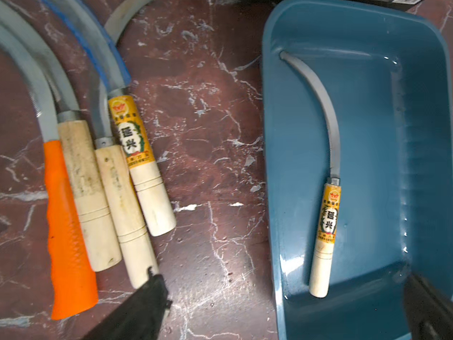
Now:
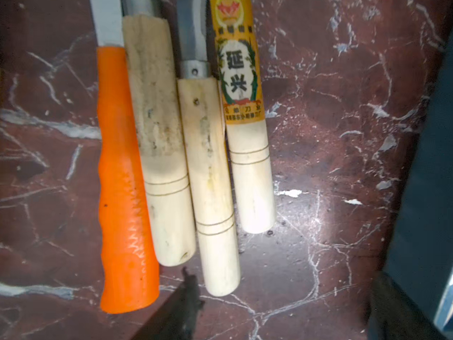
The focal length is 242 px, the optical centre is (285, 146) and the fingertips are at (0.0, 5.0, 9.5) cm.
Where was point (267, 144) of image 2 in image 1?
[159, 176]
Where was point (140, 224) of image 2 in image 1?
[78, 246]
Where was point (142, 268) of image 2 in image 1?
[82, 277]
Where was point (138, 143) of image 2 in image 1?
[72, 191]
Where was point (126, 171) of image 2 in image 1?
[65, 211]
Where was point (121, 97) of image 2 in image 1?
[59, 167]
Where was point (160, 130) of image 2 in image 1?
[84, 180]
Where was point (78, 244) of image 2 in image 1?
[33, 278]
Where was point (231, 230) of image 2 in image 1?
[143, 236]
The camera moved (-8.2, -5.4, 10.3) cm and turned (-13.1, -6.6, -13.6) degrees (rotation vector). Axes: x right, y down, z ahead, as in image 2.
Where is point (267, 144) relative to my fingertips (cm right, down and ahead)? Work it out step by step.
Match in image 1: (159, 176)
Lens distortion: small
Without the rotation = (159, 176) rotated by (13.1, 6.6, 13.6) degrees = (194, 95)
Parallax in x = 194 − 267 = -73 px
Pixels from centre = 194 − 285 = -91 px
Depth = (focal length × move right − pixels from centre × move ahead) / parallax = (242 × (-8.2) − (-91) × 10.3) / (-73) = (-1984.4 − (-937.3)) / (-73) = -1047.1 / (-73) = 14.3 cm
Right of the camera = (x − centre x) × depth / focal length = (267 − 285) × 14.3 / 242 = -1.1 cm
Down from the camera = (y − centre y) × depth / focal length = (144 − 146) × 14.3 / 242 = -0.1 cm
From the fingertips = (right, down, depth) − fingertips = (-1.1, -0.1, 14.3) − (0.0, 5.0, 9.5) = (-1.1, -5.1, 4.8) cm
If I closed now, would that point be between the fingertips? no
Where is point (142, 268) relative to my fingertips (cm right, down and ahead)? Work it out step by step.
Match in image 1: (82, 277)
Lens distortion: small
Without the rotation = (82, 277) rotated by (13.1, 6.6, 13.6) degrees = (122, 166)
Parallax in y = 166 − 268 = -102 px
Pixels from centre = 166 − 146 = 20 px
Depth = (focal length × move down − pixels from centre × move ahead) / parallax = (242 × (-5.4) − 20 × 10.3) / (-102) = (-1306.8 − 206) / (-102) = -1512.8 / (-102) = 14.8 cm
Right of the camera ≈ -8.7 cm
Down from the camera ≈ 7.0 cm
From the fingertips = (right, down, depth) − fingertips = (-8.7, 7.0, 14.8) − (0.0, 5.0, 9.5) = (-8.7, 2.0, 5.3) cm
If I closed now, would that point be between the fingertips? no
